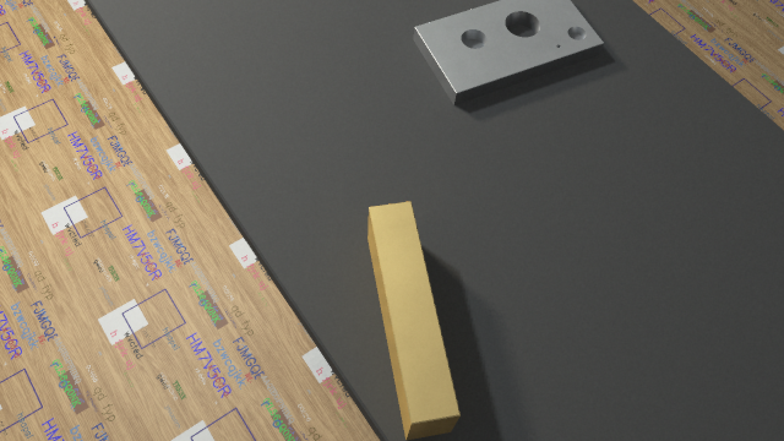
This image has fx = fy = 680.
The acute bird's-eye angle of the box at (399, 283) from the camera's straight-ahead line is 15°.
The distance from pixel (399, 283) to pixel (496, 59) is 0.288 metres.
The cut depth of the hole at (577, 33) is 0.009 metres.
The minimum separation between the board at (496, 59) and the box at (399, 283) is 0.155 metres.
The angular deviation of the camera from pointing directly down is 29°.
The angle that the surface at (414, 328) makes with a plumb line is 90°.
